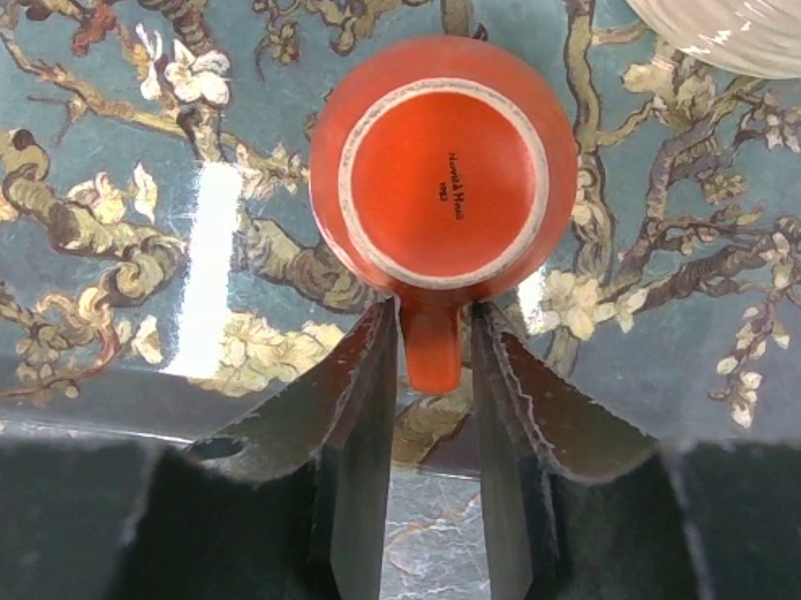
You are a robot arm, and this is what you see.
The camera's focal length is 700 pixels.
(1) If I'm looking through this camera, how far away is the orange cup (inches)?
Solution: 4.9
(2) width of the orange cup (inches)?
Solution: 2.0
